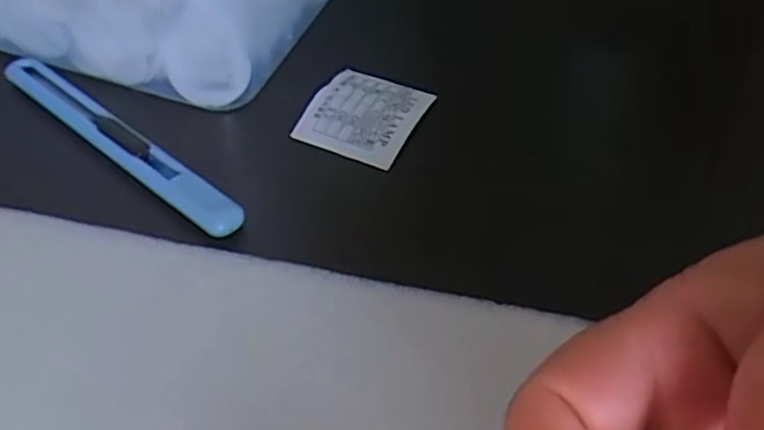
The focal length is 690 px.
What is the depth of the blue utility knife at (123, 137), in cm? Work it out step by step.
Edges: (10, 62), (236, 231)
Physical size across the line of sight ≈ 10.8 cm
Size in pixels = √((236 - 10)² + (231 - 62)²) = 282 px
Depth = focal length · physical size / size in pixels = 690 · 10.8 / 282 = 26.4 cm
